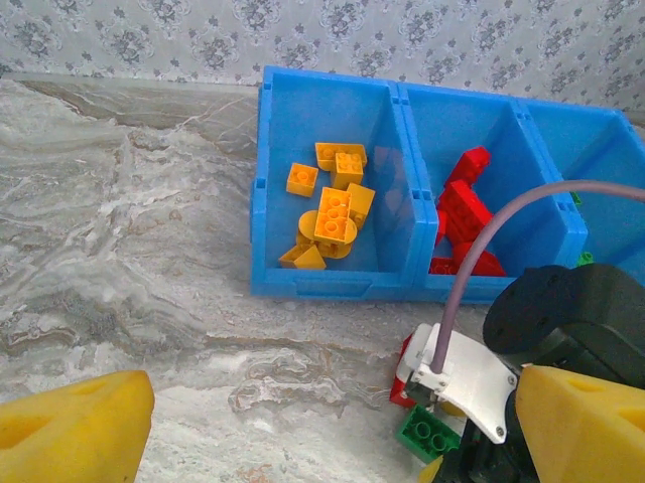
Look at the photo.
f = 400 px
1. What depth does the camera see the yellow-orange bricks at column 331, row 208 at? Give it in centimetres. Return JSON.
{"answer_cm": 41}
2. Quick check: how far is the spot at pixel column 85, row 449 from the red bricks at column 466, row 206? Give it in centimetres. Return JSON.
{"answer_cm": 43}
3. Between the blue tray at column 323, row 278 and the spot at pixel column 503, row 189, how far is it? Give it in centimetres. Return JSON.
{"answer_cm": 26}
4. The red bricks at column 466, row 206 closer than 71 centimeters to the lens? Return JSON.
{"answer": true}
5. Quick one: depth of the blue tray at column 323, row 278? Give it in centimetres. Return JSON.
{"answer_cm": 37}
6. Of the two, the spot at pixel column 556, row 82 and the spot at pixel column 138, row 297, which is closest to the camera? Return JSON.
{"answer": "spot at pixel column 138, row 297"}
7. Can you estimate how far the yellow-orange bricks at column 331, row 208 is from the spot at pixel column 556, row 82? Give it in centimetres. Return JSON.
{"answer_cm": 53}
